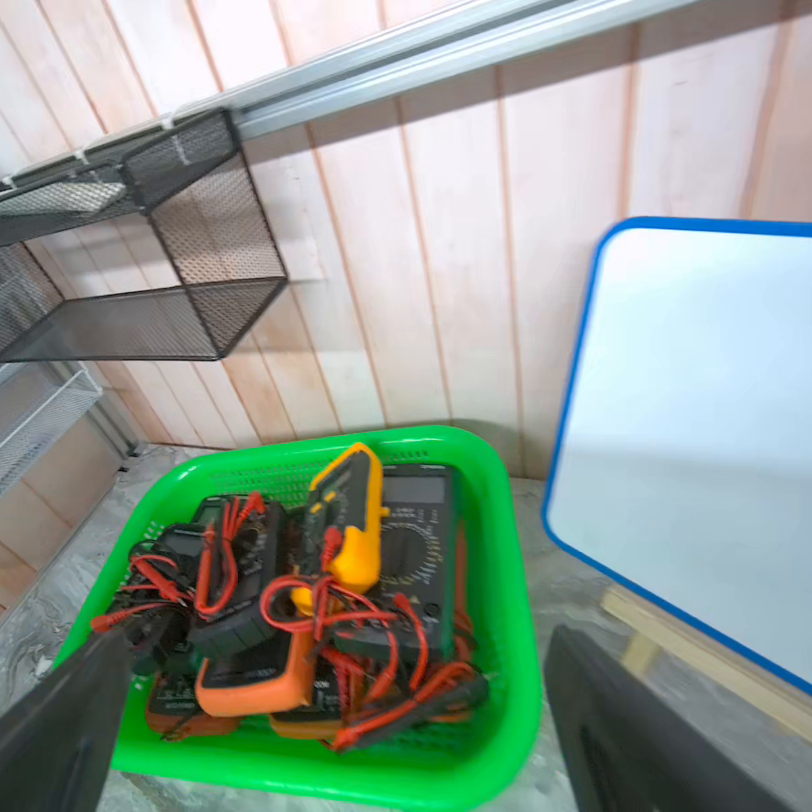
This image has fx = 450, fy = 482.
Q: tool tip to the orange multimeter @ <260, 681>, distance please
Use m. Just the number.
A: 0.252
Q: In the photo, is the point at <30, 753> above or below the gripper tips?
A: below
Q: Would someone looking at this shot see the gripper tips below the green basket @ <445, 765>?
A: no
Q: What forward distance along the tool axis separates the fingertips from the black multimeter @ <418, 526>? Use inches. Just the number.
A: 8.8
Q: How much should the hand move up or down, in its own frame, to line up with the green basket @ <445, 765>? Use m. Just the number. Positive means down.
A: 0.202
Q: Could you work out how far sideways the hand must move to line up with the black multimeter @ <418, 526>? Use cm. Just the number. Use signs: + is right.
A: 5.9
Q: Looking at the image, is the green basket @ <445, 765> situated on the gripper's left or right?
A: right
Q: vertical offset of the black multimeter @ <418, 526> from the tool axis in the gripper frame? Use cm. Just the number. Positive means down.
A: 16.0
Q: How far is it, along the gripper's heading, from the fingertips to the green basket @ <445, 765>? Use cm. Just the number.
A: 8.3
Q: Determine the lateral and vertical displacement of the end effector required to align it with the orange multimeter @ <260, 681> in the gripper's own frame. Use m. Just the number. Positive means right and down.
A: -0.056, 0.207
